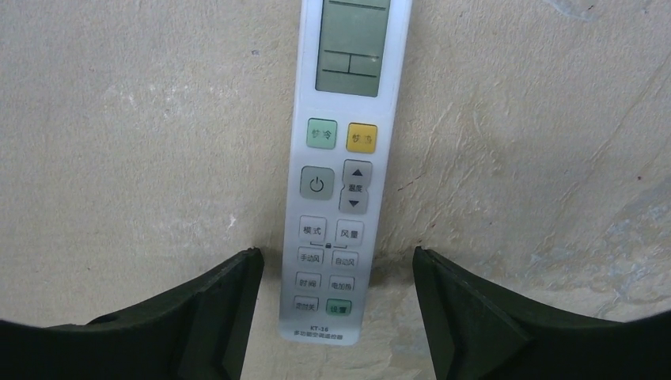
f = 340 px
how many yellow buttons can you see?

just one

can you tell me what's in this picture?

a white remote control with a small screen and several buttons lies on a worn beige surface, with two dark gripper fingers reaching in from the bottom.

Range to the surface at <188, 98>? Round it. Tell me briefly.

The surface at <188, 98> lies at roughly 0.13m from the camera.

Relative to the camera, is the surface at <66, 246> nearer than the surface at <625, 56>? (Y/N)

N

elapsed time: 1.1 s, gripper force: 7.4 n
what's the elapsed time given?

1.1 s

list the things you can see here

a white remote, two black gripper fingers, a scuffed beige surface

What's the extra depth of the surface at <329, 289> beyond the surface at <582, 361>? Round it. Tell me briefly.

The surface at <329, 289> sits deeper in the scene than the surface at <582, 361>, by 0.09m.

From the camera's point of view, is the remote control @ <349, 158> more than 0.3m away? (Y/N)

N

